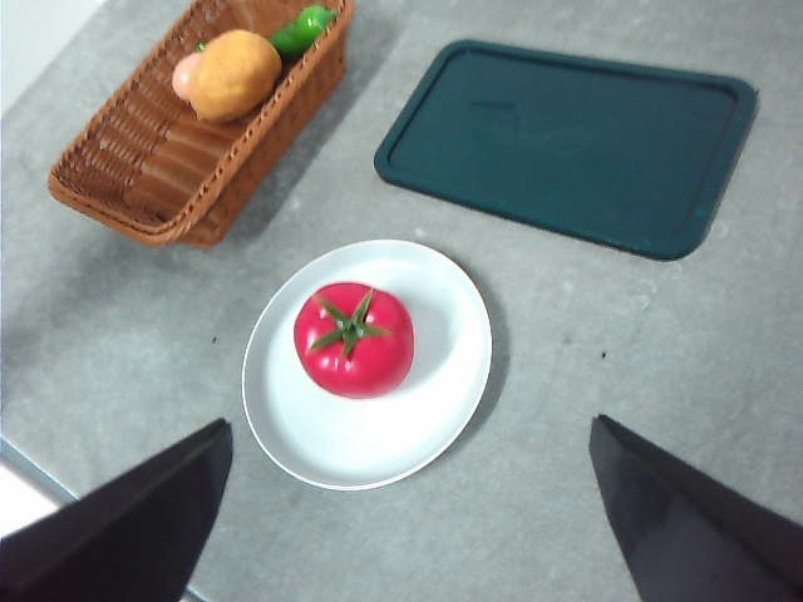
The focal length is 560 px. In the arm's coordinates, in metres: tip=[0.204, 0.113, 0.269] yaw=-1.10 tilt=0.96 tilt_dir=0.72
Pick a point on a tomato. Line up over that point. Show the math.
Tomato: at (354, 339)
Spot straight below the gripper: (549, 565)
Error right in the image ≈ -0.099 m
Error up in the image ≈ 0.125 m
Image right, in the arm's axes = (cos(yaw), sin(yaw)) = (cos(-1.10), sin(-1.10)) = (0.454, -0.891)
Image up, in the arm's axes = (-sin(yaw), cos(yaw)) = (0.891, 0.454)
Move = error right × image right + error up × image up = -0.099 × (0.454, -0.891) + 0.125 × (0.891, 0.454) = (0.066, 0.145) m
New position = tip + move = (0.204, 0.113) + (0.066, 0.145) = (0.270, 0.258) m
Length of the move = √(0.066² + 0.145²) = 0.159 m
Lined up before the move (within 0.02 m)? 0.159 ≥ 0.02, so no
